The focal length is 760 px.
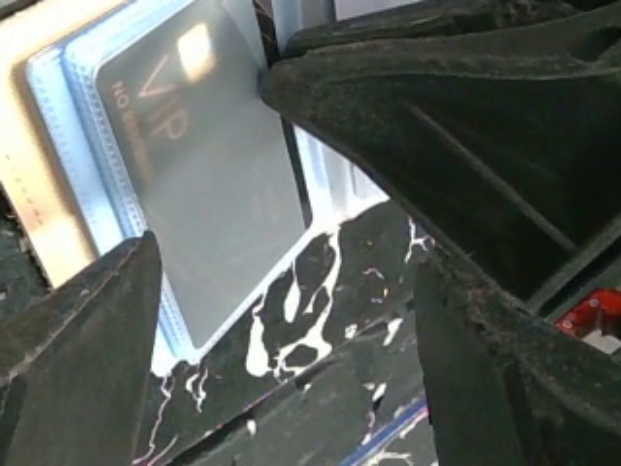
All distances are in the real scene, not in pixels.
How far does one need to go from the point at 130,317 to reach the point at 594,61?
90 millimetres

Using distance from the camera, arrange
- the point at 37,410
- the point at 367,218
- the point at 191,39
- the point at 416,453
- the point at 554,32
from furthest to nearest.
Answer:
the point at 416,453 > the point at 367,218 > the point at 191,39 > the point at 554,32 > the point at 37,410

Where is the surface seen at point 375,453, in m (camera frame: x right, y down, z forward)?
(0.028, 0.095, 0.340)

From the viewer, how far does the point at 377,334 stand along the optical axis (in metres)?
0.299

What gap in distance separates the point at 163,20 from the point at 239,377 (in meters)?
0.128

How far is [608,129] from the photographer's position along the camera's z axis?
0.143m

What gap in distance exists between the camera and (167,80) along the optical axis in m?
0.159

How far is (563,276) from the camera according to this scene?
6.34 inches

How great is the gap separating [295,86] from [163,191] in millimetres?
38

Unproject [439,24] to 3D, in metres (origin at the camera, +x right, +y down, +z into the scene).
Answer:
(0.028, -0.045, 0.163)

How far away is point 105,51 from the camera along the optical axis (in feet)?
0.478

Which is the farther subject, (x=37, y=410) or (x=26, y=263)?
(x=26, y=263)

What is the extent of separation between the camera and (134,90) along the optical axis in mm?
154

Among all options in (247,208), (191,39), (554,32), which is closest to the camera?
(554,32)

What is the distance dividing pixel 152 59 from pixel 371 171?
57mm

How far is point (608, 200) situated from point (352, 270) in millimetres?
124

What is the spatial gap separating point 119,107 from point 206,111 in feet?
0.078

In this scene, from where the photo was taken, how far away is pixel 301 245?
0.745 ft

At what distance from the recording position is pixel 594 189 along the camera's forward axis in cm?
15.2

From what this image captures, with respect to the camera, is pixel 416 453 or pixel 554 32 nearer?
pixel 554 32

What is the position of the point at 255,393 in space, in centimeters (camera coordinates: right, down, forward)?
(-1.8, 5.2, 25.4)

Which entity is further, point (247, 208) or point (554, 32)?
point (247, 208)

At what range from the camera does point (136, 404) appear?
139mm
